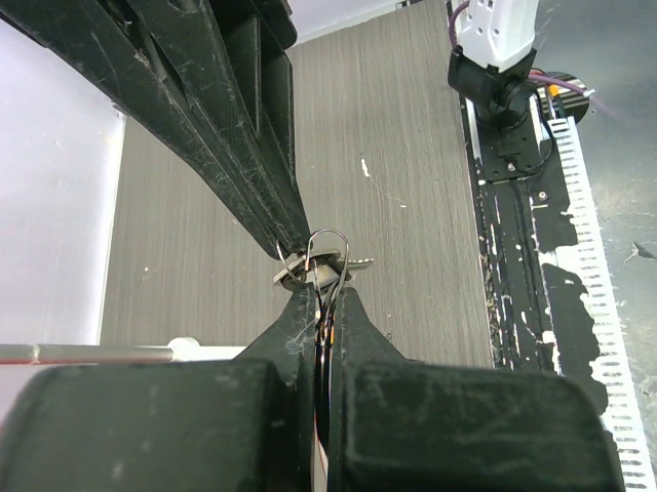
Point 33,227 or point 576,375, which one's closer?
(A) point 576,375
(B) point 33,227
(A)
From the camera's point of view, is point 577,322 more than 20 centimetres away?
(A) No
(B) Yes
(B)
How far away does point 503,106 sit from the point where this was shot?
(A) 337.7 centimetres
(B) 89.2 centimetres
(C) 45.9 centimetres
(D) 173.6 centimetres
(C)
6 centimetres: is point 296,337 farther than that from the camera?
(A) No
(B) Yes
(B)
